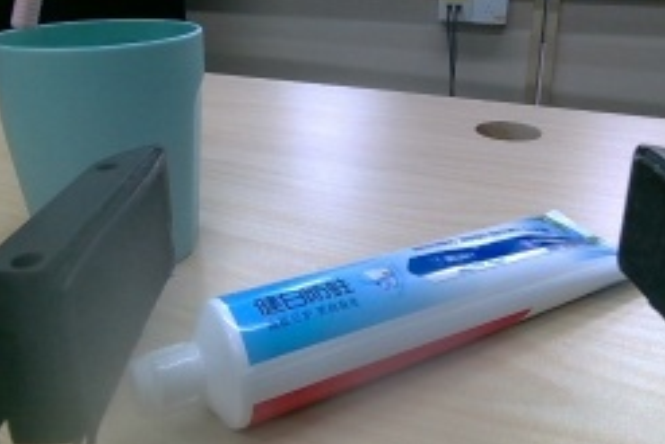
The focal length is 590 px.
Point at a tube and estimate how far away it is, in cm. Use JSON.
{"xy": [297, 337], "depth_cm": 16.7}
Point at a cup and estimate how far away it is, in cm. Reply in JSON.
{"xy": [95, 79], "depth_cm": 21.0}
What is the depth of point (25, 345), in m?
0.07
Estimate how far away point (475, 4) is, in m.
1.42
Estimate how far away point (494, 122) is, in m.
0.47
